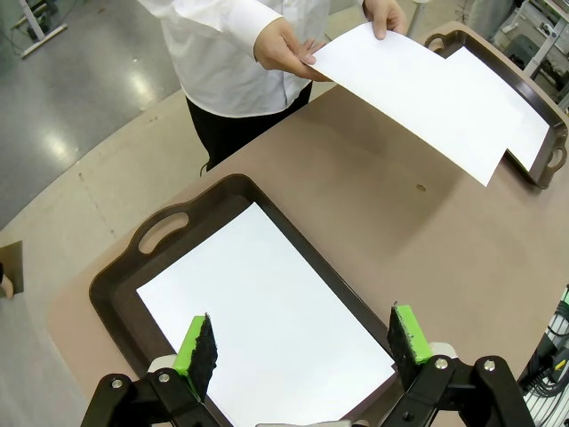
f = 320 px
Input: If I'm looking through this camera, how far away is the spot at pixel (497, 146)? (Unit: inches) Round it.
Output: Close to 14 inches.
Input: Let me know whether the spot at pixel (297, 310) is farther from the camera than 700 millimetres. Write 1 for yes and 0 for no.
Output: 0
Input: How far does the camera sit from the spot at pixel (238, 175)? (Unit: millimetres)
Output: Roughly 450 millimetres.
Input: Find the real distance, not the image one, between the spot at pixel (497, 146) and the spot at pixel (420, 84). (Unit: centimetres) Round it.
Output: Just about 13 centimetres.
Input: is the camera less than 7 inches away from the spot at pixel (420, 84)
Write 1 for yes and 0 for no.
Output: 0
